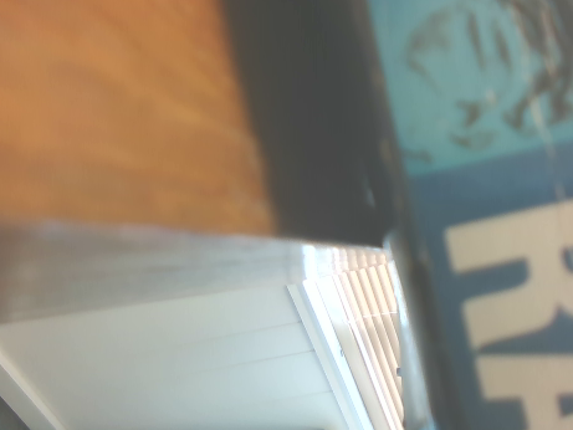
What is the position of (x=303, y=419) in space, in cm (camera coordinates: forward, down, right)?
(181.4, 49.4, 4.2)

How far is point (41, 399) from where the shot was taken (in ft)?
5.759

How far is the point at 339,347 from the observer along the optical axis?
1.699 meters

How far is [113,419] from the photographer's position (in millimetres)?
1801

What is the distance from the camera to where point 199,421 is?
71.39 inches

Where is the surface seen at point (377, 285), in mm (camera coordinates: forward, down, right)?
(1598, 150, 193)

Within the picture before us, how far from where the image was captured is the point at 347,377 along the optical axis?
1.731 m

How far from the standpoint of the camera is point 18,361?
5.492 feet

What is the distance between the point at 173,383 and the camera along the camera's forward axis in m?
1.728

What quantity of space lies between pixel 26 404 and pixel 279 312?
642mm

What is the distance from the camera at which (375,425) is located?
1.862 metres

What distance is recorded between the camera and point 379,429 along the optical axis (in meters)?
1.867

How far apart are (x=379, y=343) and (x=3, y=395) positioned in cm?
86.4

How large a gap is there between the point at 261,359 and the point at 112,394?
1.191 feet

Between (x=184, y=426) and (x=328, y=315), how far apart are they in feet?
1.590

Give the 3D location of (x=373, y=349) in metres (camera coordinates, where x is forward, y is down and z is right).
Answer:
(1.708, 0.307, 0.198)
